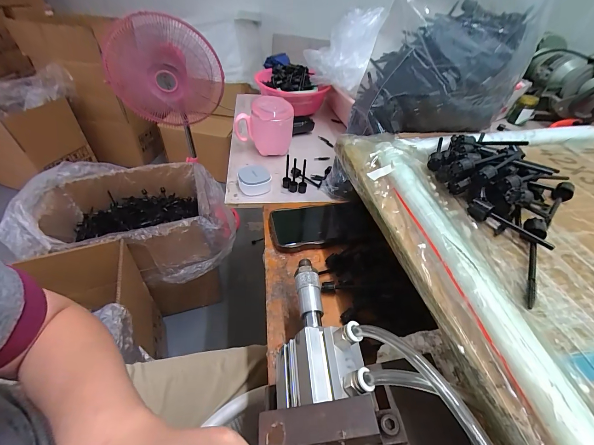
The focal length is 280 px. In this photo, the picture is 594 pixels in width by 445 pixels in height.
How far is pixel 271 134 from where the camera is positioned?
1.802 ft

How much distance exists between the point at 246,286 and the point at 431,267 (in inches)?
39.34

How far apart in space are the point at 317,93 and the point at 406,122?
1.041ft

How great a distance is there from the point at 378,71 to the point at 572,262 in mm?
340

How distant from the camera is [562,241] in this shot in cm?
23.0

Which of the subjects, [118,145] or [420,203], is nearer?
[420,203]

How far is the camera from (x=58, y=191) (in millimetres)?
871

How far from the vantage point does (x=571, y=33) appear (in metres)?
0.815

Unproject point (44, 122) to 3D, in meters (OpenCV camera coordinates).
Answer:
(-1.314, -0.524, 1.449)

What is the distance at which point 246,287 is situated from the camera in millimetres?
1124

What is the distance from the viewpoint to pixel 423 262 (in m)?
0.206

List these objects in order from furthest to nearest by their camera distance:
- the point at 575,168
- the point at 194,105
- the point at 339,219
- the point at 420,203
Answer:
the point at 194,105 → the point at 339,219 → the point at 575,168 → the point at 420,203

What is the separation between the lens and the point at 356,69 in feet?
1.846

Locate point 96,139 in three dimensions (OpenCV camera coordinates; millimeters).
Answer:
(-1105, -458, 1534)

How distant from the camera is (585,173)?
12.26 inches

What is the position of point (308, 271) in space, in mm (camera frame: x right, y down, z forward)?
(12, 49, 276)

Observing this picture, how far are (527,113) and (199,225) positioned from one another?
37.29 inches

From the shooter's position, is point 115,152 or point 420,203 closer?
point 420,203

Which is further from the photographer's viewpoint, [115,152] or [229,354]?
[115,152]

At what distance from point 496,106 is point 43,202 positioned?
1092 millimetres

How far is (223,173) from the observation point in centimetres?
170.3

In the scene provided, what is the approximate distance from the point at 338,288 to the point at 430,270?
0.151 m

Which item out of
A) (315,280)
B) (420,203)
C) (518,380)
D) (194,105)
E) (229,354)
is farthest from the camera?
(194,105)
